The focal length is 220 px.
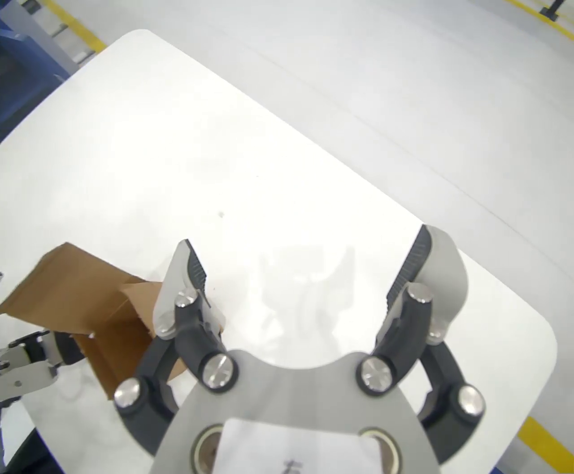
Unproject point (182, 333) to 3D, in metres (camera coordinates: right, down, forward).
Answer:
(-0.038, 0.036, 0.070)

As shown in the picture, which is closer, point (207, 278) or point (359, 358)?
point (359, 358)

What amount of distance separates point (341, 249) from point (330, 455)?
0.26 metres

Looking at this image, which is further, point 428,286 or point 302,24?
point 302,24

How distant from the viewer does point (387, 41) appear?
1.37 m

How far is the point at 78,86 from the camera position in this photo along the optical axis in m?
0.41

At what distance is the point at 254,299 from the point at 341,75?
147.9 centimetres

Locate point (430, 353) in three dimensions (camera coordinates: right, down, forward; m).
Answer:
(0.048, 0.045, 0.074)

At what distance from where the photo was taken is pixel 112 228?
317 millimetres

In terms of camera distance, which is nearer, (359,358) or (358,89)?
(359,358)

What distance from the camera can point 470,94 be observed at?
121.7cm

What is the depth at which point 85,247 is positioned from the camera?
311 mm

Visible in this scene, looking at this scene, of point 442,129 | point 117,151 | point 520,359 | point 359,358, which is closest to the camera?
point 359,358

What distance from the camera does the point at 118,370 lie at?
208 millimetres

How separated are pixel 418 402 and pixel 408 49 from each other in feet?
6.02

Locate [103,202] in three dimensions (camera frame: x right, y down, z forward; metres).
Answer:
(-0.311, -0.039, 0.331)

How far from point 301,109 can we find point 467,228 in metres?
1.06

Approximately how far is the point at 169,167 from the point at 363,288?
348 mm

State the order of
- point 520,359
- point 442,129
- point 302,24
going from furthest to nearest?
point 302,24 → point 442,129 → point 520,359

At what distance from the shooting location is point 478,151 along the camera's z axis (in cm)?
111.4

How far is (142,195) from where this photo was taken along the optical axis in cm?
33.0

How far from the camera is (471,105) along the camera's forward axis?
1.20 meters

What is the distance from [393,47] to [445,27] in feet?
1.48
